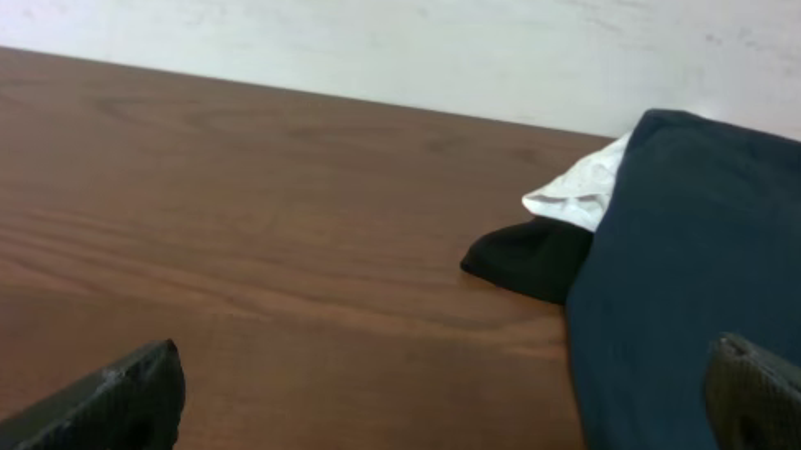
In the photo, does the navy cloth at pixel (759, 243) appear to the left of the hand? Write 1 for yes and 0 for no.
0
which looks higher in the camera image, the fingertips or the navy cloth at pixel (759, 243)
The navy cloth at pixel (759, 243).
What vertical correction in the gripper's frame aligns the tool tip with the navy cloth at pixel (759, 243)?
128 millimetres down.
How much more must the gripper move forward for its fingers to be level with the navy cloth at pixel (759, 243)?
265 millimetres.
